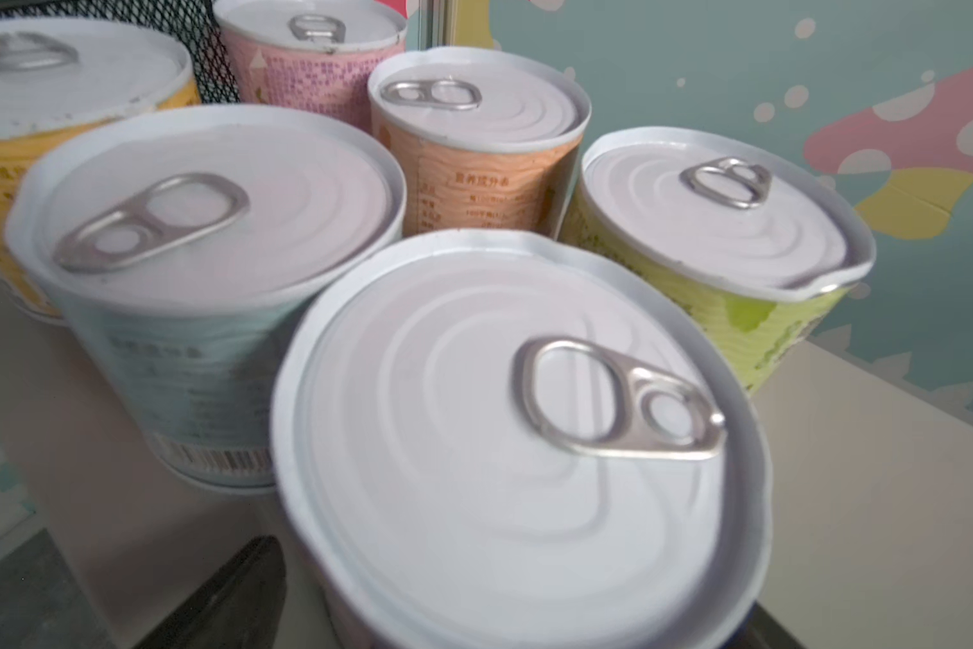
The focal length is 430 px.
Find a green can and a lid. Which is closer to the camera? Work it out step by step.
Green can: pixel (698, 209), depth ≈ 11.4 cm
Lid: pixel (198, 209), depth ≈ 8.8 cm
Compare the depths: 8.8 < 11.4
Answer: lid
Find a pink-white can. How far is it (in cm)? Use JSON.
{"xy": [309, 40], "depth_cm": 16.0}
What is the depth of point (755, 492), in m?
0.061
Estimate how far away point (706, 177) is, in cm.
12.6
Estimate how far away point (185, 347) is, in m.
0.074
